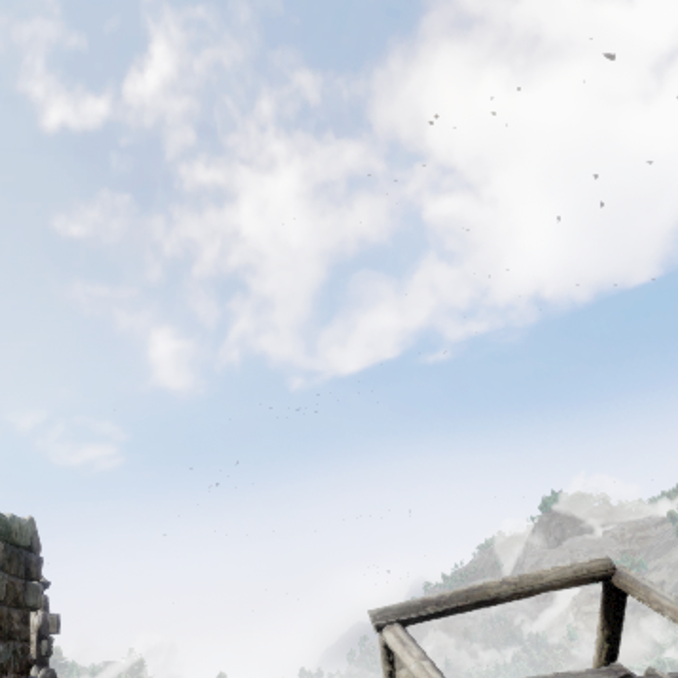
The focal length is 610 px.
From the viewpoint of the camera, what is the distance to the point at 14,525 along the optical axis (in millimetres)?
8573

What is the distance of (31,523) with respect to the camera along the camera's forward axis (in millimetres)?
9036

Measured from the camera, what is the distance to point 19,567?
28.7ft

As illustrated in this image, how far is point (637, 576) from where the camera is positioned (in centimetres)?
1330

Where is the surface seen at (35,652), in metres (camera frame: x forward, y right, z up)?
(11.92, -6.34, -6.50)

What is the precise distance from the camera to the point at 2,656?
8.06m

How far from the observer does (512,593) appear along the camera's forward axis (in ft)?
43.8

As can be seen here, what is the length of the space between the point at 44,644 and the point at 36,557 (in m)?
4.51

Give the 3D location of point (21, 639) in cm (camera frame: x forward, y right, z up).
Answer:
(858, -478, -451)

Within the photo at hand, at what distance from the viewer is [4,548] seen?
8370mm

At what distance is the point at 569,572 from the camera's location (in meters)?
13.6

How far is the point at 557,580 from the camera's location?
1352 centimetres

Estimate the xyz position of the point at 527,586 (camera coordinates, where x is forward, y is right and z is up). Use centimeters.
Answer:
(1342, 358, -503)
